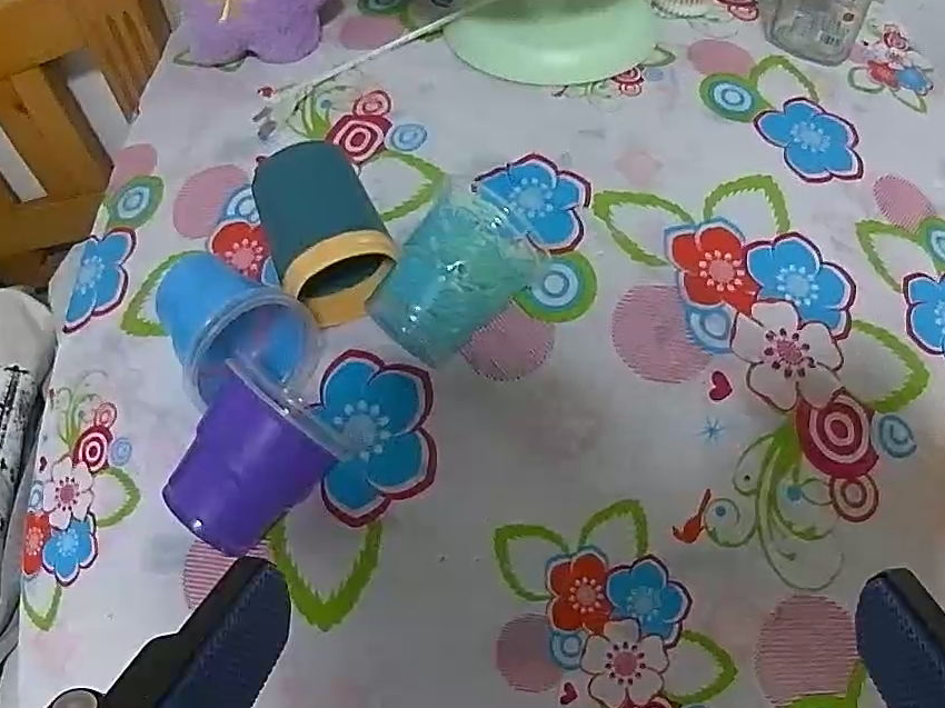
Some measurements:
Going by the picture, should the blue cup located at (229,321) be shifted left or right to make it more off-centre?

Left

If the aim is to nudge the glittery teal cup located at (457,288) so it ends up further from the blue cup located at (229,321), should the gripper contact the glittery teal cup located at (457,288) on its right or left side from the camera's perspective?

Left

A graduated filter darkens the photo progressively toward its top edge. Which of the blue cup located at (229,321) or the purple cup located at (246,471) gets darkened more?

The blue cup

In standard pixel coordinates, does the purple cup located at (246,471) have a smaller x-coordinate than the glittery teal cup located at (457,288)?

Yes

